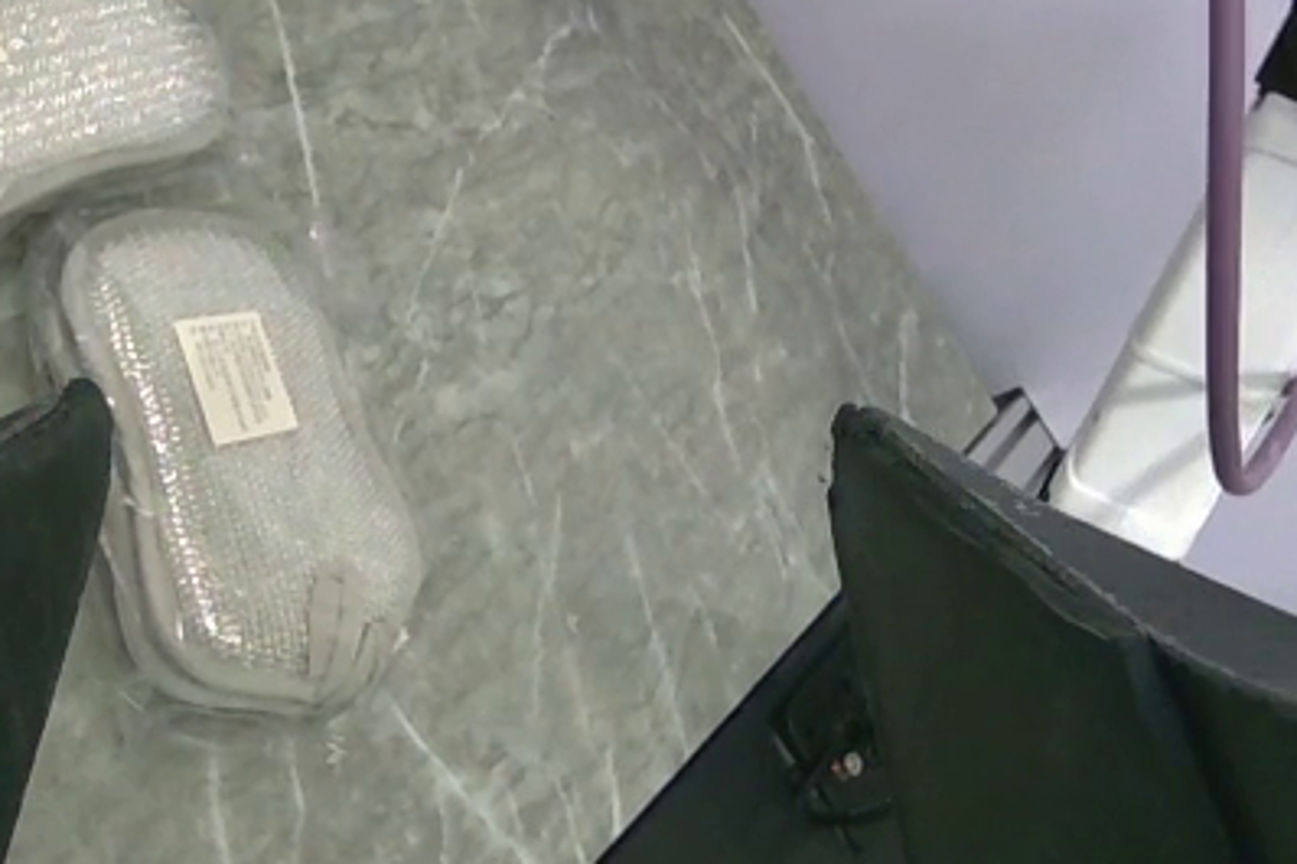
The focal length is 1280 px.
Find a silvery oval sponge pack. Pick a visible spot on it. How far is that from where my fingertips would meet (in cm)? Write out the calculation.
Where the fingertips would meet: at (462, 431), depth ~ 14.9 cm
Silvery oval sponge pack: at (262, 529), depth ~ 37.2 cm
Ahead = object depth - fingertip depth = 37.2 - 14.9 = 22.3 cm
Right of the fingertips ~ -6.7 cm
Down from the fingertips ~ 5.5 cm
Distance = sqrt(ahead**2 + right**2 + down**2) = sqrt(22.3**2 + (-6.7)**2 + 5.5**2) = 23.9 cm
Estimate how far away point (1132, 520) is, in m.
0.493
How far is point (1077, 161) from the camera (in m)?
0.780
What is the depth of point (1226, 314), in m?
0.448
